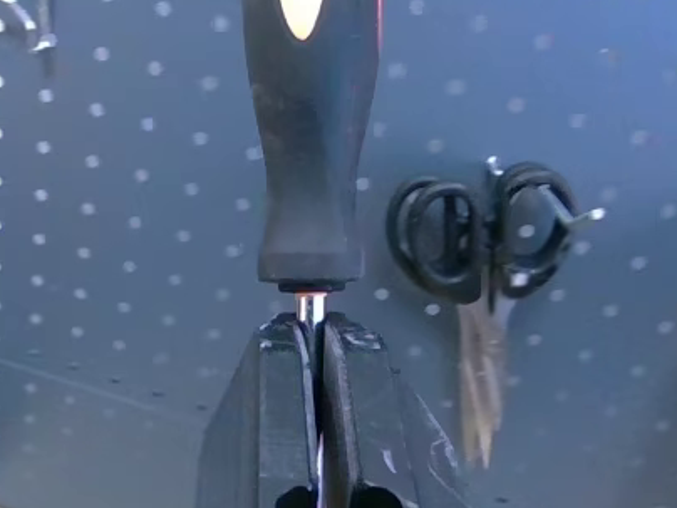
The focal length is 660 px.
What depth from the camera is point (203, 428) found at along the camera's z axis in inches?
13.79

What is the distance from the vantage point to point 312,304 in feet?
0.401

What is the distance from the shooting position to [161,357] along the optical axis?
0.334 metres

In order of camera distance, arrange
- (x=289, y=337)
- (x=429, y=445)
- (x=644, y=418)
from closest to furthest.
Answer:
(x=429, y=445) → (x=289, y=337) → (x=644, y=418)

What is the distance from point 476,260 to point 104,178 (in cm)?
16.8

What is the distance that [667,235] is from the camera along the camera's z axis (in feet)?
0.945

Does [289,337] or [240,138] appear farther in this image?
[240,138]

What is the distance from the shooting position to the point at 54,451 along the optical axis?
368 millimetres

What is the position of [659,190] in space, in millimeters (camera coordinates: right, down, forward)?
(126, -25, 281)

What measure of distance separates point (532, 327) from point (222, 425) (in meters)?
0.233

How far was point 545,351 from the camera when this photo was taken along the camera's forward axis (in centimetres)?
31.4

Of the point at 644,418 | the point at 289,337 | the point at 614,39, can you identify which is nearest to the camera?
the point at 289,337

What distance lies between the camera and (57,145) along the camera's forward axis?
11.54 inches

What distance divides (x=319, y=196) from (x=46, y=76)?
0.216m

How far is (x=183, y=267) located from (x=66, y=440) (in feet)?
0.460

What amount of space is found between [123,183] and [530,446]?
236 millimetres

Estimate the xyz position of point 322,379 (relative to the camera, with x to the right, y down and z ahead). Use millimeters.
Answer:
(-3, 22, 114)

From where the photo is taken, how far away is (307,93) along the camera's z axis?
113mm

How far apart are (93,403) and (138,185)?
13.3 cm

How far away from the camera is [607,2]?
25.5 cm

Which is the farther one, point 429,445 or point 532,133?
point 532,133

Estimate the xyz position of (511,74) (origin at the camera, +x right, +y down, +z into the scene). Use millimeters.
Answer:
(65, -68, 267)

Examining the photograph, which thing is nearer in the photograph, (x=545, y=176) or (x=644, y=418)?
(x=545, y=176)
